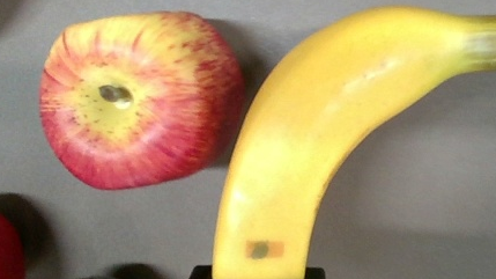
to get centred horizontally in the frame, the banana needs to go left.
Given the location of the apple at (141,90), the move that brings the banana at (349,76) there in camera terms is 6.7 centimetres to the left, 0.3 centimetres down and 1.4 centimetres forward.
